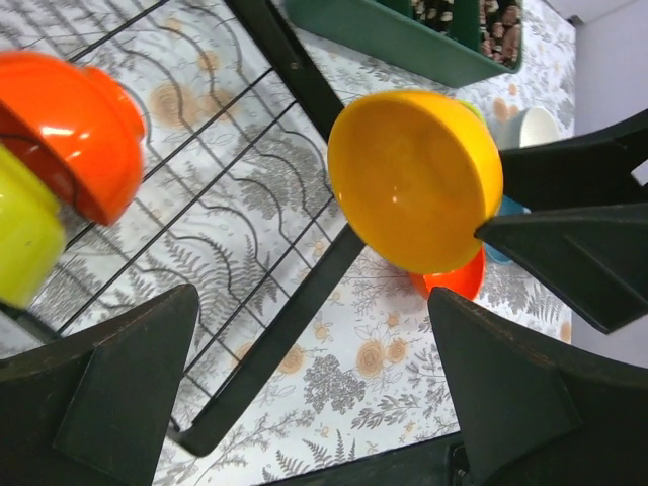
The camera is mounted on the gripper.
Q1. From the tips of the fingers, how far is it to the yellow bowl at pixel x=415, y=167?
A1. 0.139 m

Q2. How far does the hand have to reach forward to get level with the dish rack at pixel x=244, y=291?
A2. 0.121 m

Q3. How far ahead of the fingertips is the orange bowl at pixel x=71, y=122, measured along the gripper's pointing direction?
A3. 0.089 m

